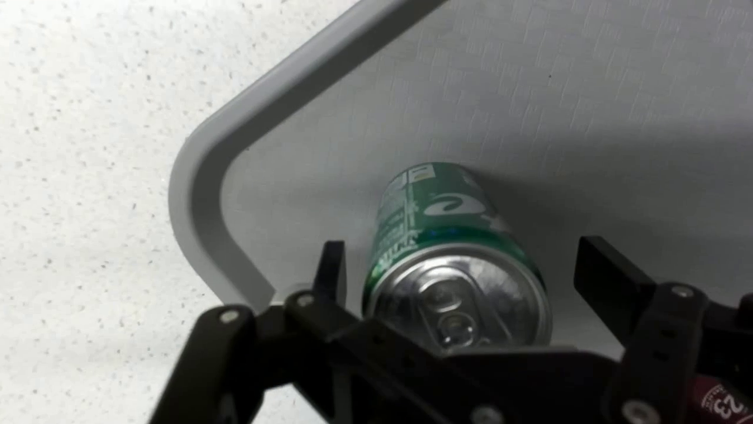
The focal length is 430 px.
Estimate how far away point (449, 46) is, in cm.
19.9
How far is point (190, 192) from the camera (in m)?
0.211
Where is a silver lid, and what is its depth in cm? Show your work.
Location: (461, 298)
Edge pixels: (367, 306), (543, 289)
Size in the image = √((543 − 367)² + (306 − 289)²) = 177 px
Real size ≈ 5.0 cm
Distance from the camera = focal length × real size ÷ size in the image = 430 × 5.0 ÷ 177 = 12.1 cm
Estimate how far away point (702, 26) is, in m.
0.192
